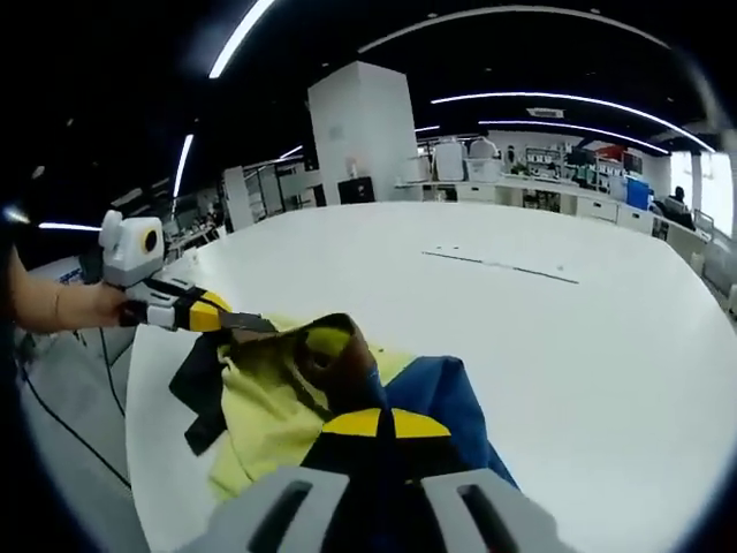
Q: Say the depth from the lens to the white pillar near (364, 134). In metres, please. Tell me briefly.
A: Close to 2.252 m.
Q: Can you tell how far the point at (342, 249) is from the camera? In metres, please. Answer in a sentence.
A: The depth is 0.554 m.
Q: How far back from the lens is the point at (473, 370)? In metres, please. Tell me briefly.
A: 0.193 m.
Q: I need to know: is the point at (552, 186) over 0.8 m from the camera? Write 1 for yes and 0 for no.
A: 1
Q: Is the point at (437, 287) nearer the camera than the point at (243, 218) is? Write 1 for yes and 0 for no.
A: 1
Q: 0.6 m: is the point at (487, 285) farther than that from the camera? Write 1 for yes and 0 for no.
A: 0
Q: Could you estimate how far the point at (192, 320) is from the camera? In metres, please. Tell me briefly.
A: Looks like 0.184 m.
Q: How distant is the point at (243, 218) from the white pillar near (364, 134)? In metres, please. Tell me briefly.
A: Around 4.646 m, point to point.
